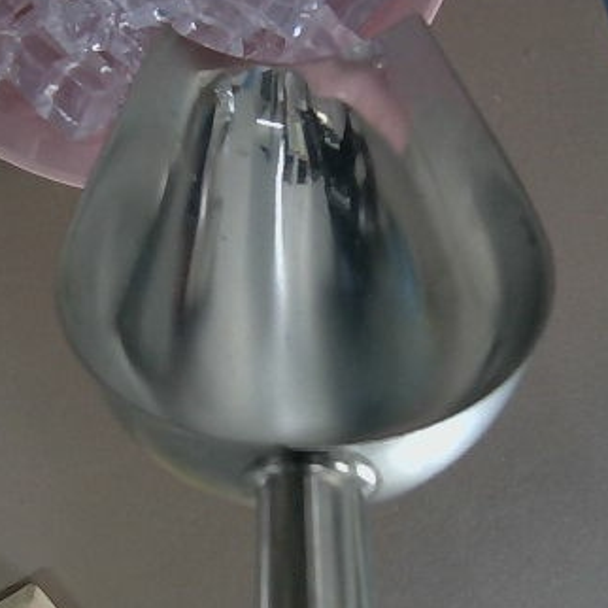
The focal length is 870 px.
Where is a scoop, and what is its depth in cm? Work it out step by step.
Pixel: (304, 291)
Edges: (162, 462), (551, 295)
Size in pixels = √((551 - 162)² + (462 - 295)²) = 423 px
Real size ≈ 7.1 cm
Distance from the camera = focal length × real size / size in pixels = 870 × 7.1 / 423 = 14.6 cm
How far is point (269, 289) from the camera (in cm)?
14.7
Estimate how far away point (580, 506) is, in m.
0.444
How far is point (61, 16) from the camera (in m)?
0.304
